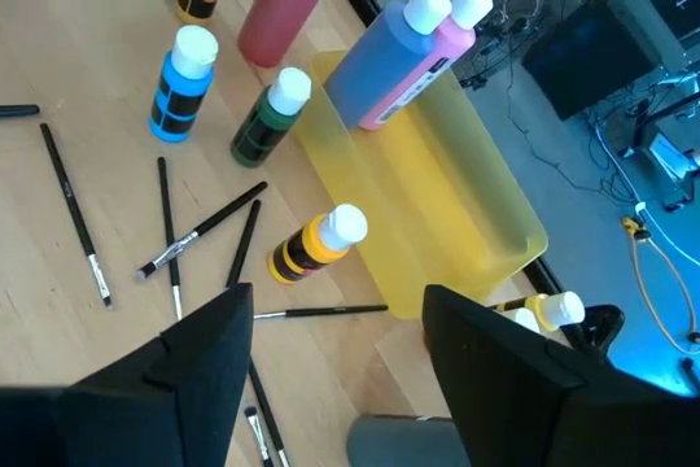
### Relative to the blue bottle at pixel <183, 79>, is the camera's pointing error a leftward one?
No

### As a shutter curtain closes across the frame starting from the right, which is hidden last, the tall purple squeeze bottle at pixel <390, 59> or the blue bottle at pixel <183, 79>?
The blue bottle

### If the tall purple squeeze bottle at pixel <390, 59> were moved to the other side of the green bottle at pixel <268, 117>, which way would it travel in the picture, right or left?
Left

